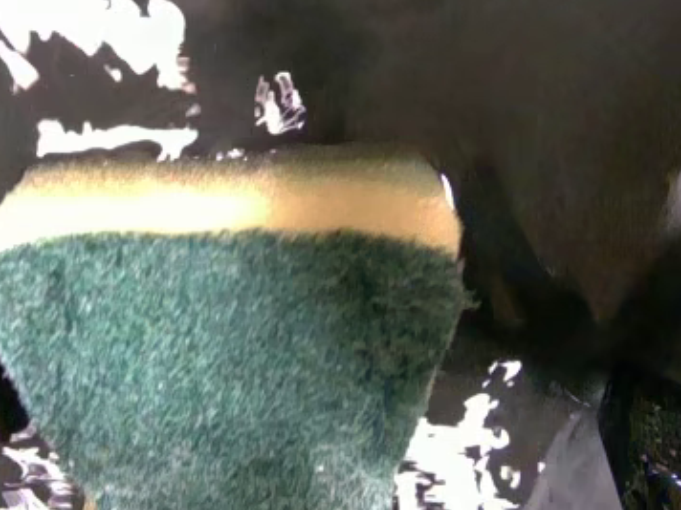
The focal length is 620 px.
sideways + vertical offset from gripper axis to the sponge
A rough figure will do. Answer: left by 1cm / up by 3cm
